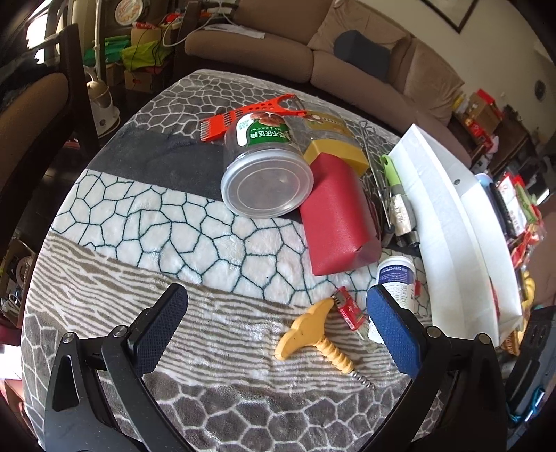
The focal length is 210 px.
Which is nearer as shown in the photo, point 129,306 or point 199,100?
point 129,306

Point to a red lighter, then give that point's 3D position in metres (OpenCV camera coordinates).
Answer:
(348, 309), at (0.070, 0.084, 0.191)

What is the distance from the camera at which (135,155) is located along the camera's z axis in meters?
0.216

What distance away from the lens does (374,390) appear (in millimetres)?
158

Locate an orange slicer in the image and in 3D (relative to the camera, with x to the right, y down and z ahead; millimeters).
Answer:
[218,125], at (-81, -137, 268)

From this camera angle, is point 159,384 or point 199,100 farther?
point 199,100

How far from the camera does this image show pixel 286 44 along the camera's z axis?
0.761 meters

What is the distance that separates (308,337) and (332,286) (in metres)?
0.065

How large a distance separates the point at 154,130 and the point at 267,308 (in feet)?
0.895

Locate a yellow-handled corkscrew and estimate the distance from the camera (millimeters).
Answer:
[313, 330], 167 millimeters

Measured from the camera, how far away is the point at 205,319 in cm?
15.9

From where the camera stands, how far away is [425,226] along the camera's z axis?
269 mm

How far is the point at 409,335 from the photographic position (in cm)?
6.3

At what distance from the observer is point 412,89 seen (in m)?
1.033

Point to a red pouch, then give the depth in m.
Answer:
(337, 216), 0.185 m

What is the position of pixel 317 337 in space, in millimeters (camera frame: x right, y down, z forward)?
(36, 98, 165)

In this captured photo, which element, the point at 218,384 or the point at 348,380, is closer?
the point at 218,384

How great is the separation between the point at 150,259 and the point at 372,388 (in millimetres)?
255

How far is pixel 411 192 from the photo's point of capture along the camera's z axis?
0.311 m

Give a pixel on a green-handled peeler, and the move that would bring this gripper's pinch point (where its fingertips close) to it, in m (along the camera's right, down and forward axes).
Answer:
(393, 174), offset (0.215, -0.127, 0.215)

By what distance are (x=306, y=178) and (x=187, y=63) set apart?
0.986 m

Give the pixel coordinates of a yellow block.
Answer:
[337, 153]

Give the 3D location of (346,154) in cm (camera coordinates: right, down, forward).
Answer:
(8.4, -8.5, 24.0)
